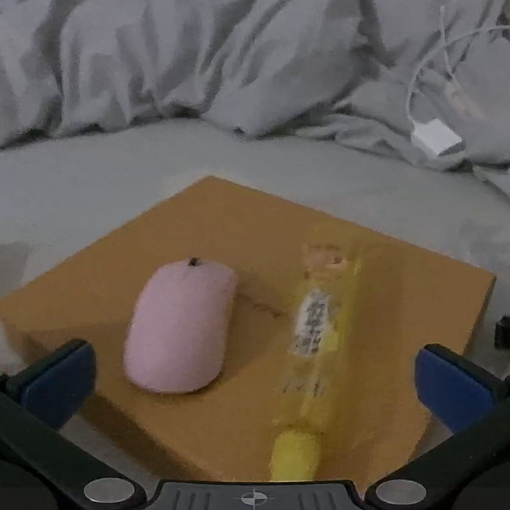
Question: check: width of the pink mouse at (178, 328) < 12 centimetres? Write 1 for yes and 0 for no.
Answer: 1

